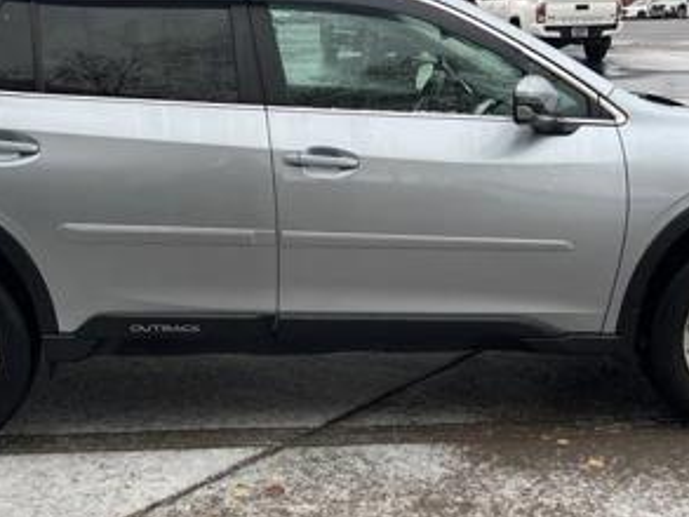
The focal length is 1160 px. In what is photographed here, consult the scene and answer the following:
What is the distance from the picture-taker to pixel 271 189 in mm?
3989

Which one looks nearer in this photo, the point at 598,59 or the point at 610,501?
the point at 610,501

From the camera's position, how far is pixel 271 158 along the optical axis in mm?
3980

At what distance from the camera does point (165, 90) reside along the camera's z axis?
13.2 ft

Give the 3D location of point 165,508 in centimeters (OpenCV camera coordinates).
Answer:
(-58, 81, 372)

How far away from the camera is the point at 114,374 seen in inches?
201

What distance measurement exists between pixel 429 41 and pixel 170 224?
1131 mm

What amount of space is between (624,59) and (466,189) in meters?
23.7

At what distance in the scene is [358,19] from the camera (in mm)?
4138

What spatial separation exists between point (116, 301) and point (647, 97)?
2175mm

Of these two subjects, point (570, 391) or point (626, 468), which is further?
point (570, 391)

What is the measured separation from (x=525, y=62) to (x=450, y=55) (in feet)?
0.89

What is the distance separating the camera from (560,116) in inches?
161

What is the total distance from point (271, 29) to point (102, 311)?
116cm

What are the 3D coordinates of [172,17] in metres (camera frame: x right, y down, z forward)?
(-0.61, -0.85, 4.07)

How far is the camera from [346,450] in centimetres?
423

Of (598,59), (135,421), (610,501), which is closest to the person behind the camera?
(610,501)

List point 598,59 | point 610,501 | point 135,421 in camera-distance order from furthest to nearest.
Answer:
point 598,59
point 135,421
point 610,501

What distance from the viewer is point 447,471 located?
403 centimetres

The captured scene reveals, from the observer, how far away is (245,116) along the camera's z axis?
401 cm

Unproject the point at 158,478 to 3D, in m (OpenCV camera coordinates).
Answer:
(-0.64, 0.76, 3.96)

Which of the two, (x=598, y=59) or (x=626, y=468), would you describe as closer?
(x=626, y=468)

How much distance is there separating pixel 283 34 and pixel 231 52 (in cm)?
20
